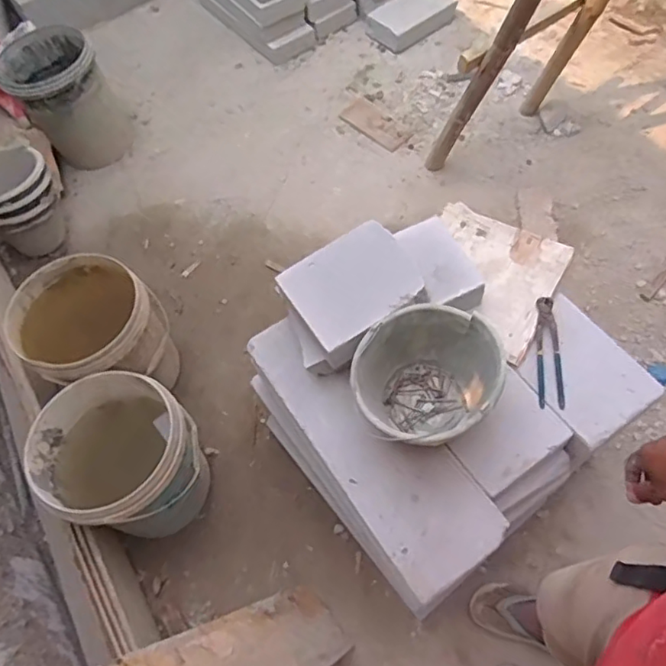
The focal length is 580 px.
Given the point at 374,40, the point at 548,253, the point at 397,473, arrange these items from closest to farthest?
the point at 397,473 → the point at 548,253 → the point at 374,40

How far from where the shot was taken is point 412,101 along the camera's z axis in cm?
212.7

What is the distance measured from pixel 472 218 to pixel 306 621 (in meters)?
0.932

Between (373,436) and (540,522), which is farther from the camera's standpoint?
(540,522)

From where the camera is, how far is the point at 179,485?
51.58 inches

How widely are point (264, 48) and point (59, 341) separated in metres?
1.551

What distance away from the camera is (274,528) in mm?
1448

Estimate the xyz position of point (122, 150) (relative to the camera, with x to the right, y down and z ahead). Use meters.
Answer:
(-0.766, -0.666, 2.139)

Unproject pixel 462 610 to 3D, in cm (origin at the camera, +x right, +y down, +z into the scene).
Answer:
(28.7, 61.3, 127.8)

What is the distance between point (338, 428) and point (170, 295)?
35.70 inches

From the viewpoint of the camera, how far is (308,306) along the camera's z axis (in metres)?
1.058

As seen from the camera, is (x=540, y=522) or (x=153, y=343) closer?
(x=540, y=522)

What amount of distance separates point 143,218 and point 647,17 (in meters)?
2.046

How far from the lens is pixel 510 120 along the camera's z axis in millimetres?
2024

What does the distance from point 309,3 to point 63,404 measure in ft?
5.905

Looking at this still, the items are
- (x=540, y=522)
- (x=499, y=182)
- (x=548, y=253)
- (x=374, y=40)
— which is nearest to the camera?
(x=548, y=253)

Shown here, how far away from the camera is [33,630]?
1.190 m

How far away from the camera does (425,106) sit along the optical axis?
2.098 meters

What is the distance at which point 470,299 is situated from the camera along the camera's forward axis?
109.9 centimetres

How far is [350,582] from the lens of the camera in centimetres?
134.2

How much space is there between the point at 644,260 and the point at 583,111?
0.625 m

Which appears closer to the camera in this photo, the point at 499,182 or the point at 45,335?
the point at 45,335

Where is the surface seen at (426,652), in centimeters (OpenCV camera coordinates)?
(20.7, 70.4, 128.1)
